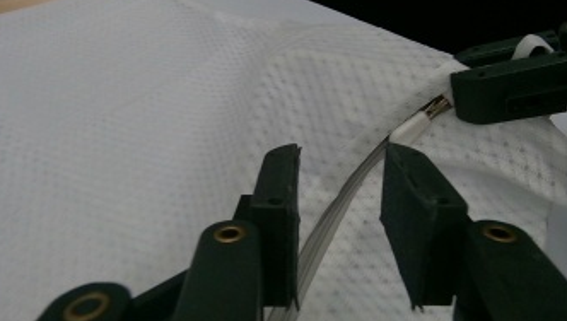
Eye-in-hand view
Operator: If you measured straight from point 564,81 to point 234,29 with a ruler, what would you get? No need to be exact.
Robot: Around 27 cm.
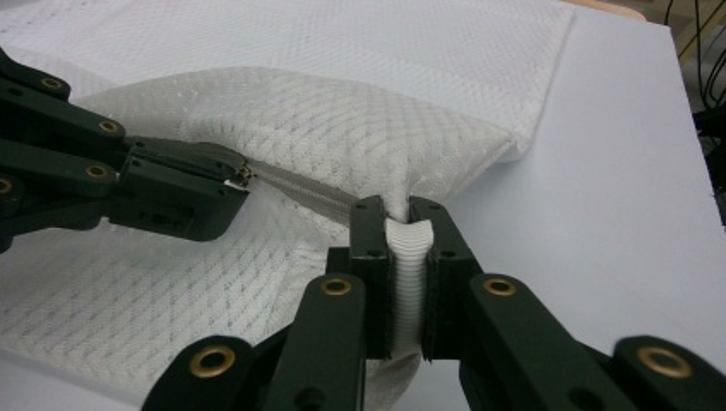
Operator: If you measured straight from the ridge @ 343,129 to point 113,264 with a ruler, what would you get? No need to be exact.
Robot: Around 12 cm.
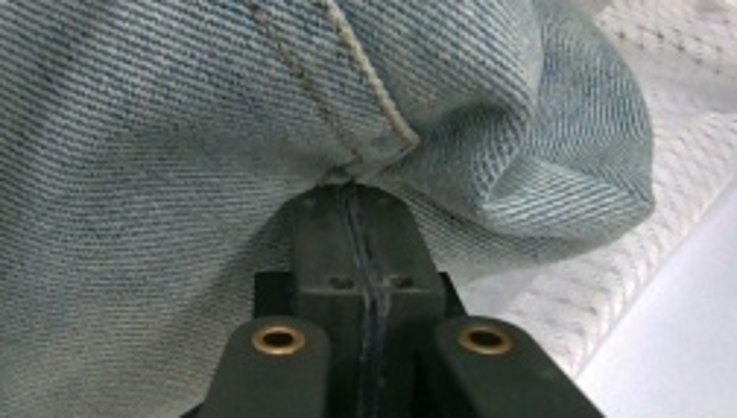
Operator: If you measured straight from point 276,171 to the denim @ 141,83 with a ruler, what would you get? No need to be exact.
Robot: Around 2 cm.
